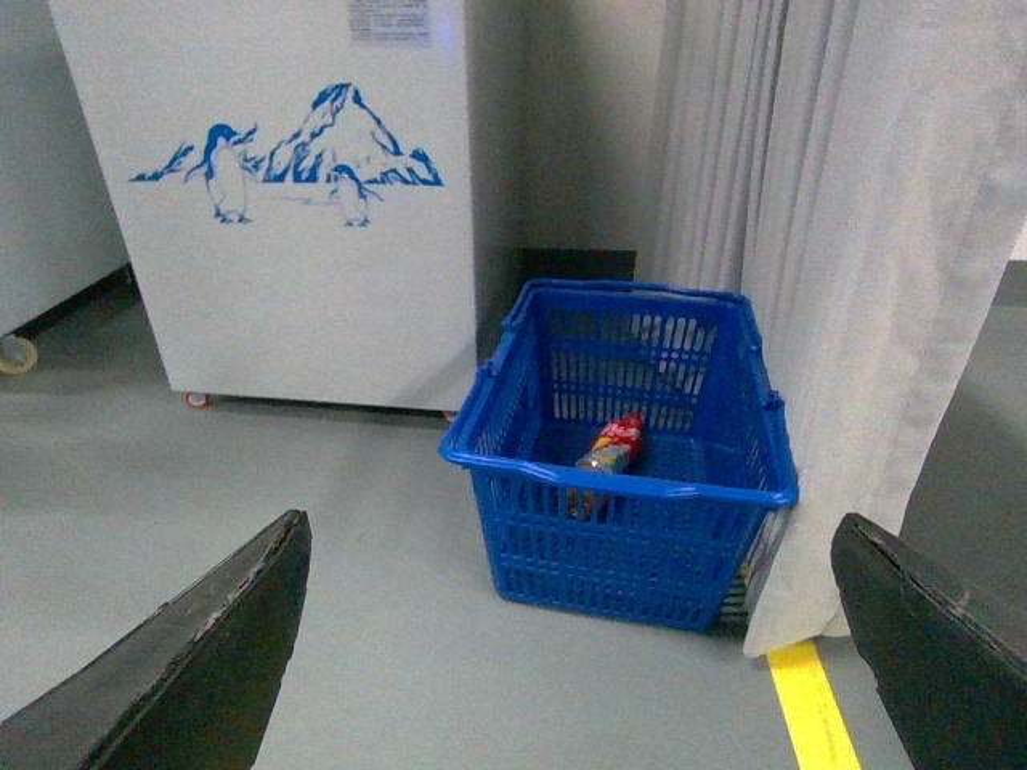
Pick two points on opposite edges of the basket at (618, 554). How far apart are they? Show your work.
Real span ≈ 32.6 cm
Edges: (451, 425), (794, 474)
Span in pixels = √((794 - 451)² + (474 - 425)²) = 346 px
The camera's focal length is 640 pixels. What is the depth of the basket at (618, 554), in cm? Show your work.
Depth = focal length × real span / span in pixels = 640 × 32.6 / 346 = 60.3 cm
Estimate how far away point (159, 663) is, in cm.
6.8
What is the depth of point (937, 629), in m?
0.08
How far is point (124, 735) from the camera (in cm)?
6.1
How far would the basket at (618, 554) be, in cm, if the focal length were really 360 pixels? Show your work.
Depth = focal length × real span / span in pixels = 360 × 32.6 / 346 = 33.9 cm
